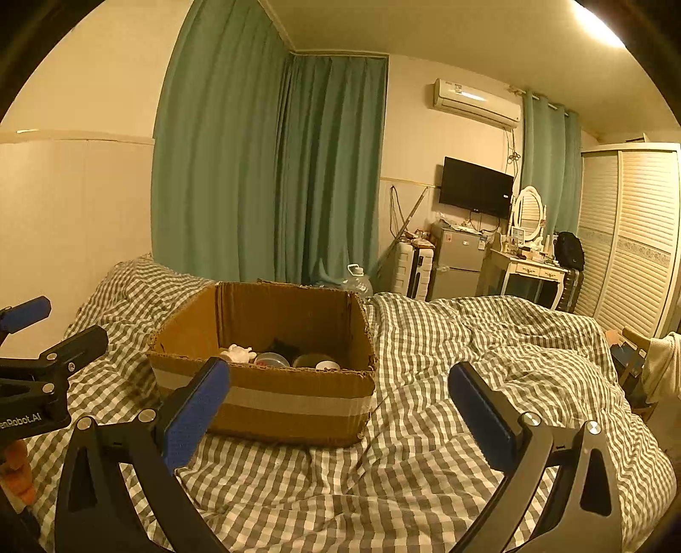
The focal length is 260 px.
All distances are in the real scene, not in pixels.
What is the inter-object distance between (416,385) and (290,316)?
0.255 metres

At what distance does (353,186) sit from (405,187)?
463mm

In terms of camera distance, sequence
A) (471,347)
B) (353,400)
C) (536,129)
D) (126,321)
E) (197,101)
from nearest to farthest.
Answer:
(353,400)
(126,321)
(471,347)
(197,101)
(536,129)

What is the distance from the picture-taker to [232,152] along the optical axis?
4.529 ft

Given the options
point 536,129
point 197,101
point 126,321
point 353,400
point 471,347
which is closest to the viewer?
point 353,400

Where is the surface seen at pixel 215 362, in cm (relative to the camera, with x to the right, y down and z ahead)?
(-5.0, 3.1, 9.5)

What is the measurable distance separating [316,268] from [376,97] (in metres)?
1.723

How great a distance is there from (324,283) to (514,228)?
1827 mm

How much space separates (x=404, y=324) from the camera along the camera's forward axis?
586mm

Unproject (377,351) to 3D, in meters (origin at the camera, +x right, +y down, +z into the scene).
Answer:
(0.073, 0.128, 0.495)

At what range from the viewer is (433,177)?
2105mm

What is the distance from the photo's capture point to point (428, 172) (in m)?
2.102

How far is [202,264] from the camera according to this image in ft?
4.273

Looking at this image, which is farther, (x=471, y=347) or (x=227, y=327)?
(x=471, y=347)

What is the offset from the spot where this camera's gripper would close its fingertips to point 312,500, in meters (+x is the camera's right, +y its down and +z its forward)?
(-0.032, 0.198, 0.086)

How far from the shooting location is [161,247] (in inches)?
38.09

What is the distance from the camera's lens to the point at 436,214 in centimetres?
219.8

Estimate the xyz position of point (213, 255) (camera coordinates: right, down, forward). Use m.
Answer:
(-0.734, -0.175, 1.390)

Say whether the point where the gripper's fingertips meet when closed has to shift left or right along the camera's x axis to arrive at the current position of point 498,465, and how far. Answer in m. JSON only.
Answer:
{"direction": "right", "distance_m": 0.051}

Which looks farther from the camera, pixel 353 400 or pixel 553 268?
pixel 553 268

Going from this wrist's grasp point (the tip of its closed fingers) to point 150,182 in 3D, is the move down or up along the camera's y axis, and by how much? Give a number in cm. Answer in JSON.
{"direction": "up", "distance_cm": 42.8}

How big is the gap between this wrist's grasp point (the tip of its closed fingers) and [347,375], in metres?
0.139

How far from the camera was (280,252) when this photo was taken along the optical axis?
2.447 metres

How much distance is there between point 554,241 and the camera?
199.3 cm

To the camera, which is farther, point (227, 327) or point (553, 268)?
point (553, 268)

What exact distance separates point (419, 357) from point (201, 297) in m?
0.428

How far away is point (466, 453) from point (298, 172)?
95.70 inches
